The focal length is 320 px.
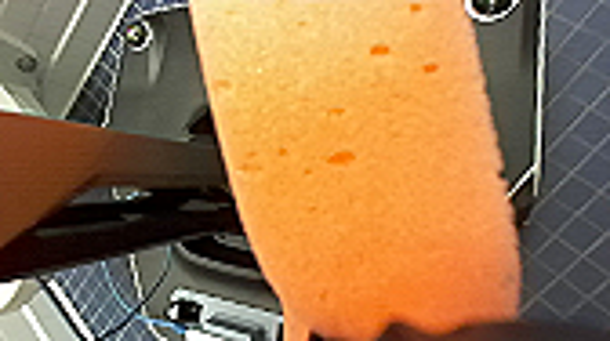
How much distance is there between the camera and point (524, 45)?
0.358m

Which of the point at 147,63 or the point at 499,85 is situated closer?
the point at 499,85

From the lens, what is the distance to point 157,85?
1.786 ft

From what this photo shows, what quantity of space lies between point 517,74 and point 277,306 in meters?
0.404

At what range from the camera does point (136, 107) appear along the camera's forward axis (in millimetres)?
554

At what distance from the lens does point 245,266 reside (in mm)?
413

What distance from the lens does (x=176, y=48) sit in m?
0.542

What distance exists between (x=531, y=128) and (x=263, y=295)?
0.381 m

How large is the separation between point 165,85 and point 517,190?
53.0 cm

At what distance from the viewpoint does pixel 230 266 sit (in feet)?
1.358

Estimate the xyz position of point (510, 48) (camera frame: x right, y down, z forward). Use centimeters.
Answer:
(24.6, -14.3, 36.2)

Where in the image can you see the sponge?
[364, 165]

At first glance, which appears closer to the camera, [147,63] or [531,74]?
[531,74]

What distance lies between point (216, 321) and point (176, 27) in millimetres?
480

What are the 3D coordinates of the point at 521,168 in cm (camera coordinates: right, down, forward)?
(24.9, -0.5, 34.9)

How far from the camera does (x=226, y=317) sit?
1.411 feet

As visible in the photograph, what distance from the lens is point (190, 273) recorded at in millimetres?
458
